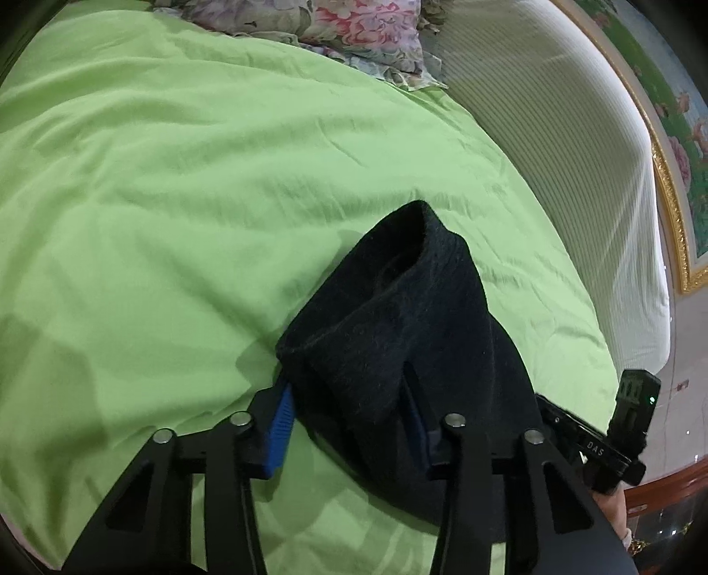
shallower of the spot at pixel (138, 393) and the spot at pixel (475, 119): The spot at pixel (138, 393)
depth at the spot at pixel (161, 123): 12.1 cm
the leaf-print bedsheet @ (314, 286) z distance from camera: No leaf-print bedsheet in view
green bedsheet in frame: 1
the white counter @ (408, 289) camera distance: Can't see any white counter
